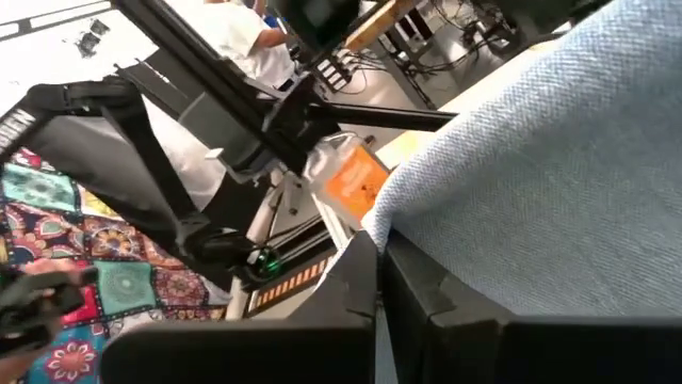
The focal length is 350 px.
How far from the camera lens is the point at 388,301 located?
0.088 m

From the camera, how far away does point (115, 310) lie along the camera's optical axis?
2105 mm

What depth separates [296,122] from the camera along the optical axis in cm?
42.2

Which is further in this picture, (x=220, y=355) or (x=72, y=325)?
(x=72, y=325)

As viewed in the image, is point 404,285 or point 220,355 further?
point 404,285

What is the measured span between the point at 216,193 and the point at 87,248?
165.7 cm

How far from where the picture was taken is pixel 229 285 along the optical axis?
309.0 centimetres

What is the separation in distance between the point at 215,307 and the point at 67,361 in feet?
3.625

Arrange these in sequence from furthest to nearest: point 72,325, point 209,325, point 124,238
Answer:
point 124,238 > point 72,325 > point 209,325

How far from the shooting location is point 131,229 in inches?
105.00

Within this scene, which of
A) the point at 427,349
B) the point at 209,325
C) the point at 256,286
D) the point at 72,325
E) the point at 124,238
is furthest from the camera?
the point at 124,238

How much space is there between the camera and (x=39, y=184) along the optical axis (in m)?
2.329

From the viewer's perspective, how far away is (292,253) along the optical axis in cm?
57.5

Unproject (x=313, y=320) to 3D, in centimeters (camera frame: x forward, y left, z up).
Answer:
(5.4, 0.4, -2.0)

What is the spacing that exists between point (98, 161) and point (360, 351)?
3.443 m

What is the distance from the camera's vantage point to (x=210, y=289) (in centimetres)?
287.9

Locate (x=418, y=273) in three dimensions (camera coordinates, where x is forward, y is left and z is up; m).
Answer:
(0.074, -0.017, -0.017)

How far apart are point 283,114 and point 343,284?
366 mm

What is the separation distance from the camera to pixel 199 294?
274.9 centimetres

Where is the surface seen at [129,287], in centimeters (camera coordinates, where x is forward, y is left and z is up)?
(229.3, 141.7, -63.0)

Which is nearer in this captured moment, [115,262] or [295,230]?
[295,230]

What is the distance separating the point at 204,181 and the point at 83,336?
7.070ft

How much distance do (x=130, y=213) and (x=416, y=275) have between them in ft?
10.669
